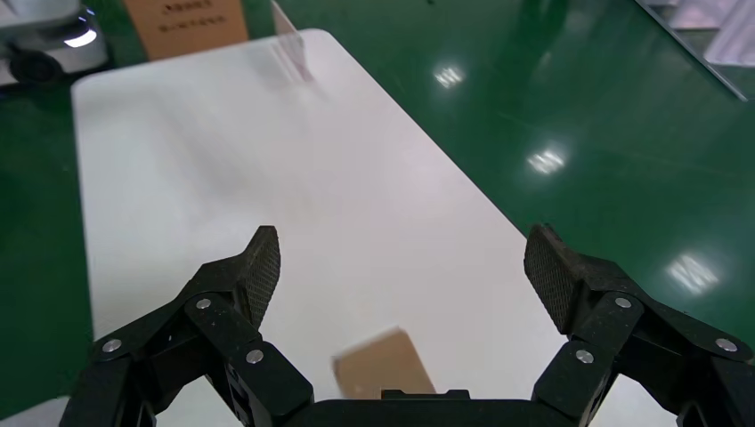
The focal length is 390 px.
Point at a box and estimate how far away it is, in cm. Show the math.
Location: (379, 374)
Edge pixels: (341, 394), (418, 358)
Apparent size = √((418 − 341)² + (394 − 358)²) = 85 px
Actual size ≈ 5.0 cm
Depth = focal length × actual size ÷ apparent size = 390 × 5.0 ÷ 85 = 22.9 cm
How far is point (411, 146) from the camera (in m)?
0.649
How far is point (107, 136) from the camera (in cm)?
66.8
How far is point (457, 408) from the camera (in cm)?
6.7
